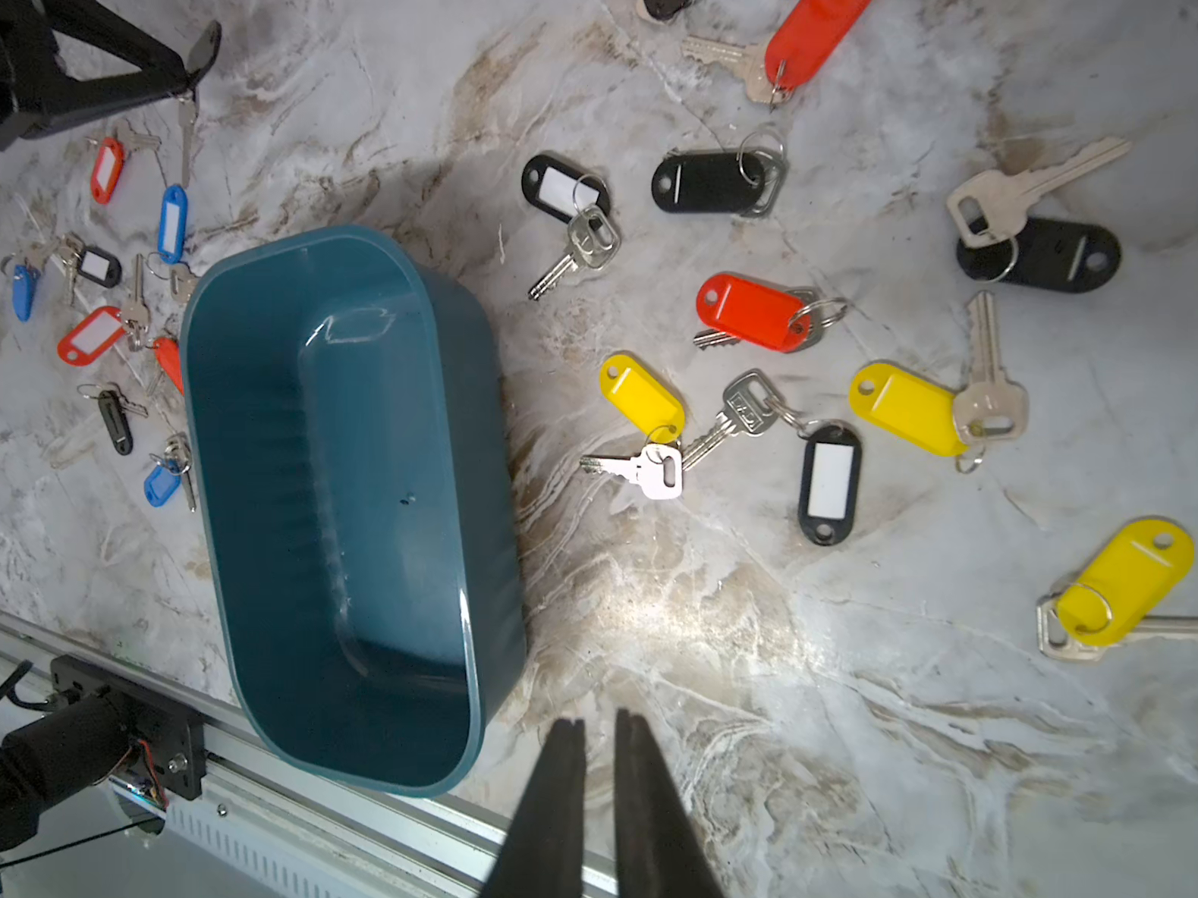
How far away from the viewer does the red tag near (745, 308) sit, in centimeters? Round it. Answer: 22 cm
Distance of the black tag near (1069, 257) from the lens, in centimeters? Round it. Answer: 18 cm
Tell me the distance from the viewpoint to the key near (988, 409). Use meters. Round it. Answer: 0.19 m
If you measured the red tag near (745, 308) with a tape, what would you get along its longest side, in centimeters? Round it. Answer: 5 cm
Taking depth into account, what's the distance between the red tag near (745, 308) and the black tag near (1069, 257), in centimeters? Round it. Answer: 11 cm
